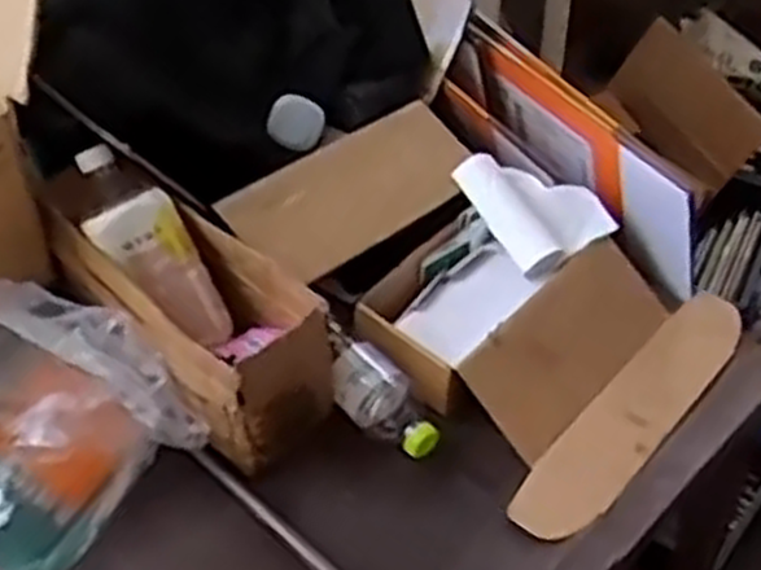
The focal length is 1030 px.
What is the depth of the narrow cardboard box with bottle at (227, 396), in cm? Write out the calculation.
Opposite edges: (68, 167), (304, 433)
Real size ≈ 32.0 cm
Size in the image = sqrt((304 - 68)^2 + (433 - 167)^2) = 356 px
Depth = focal length * real size / size in the image = 1030 * 32.0 / 356 = 92.6 cm
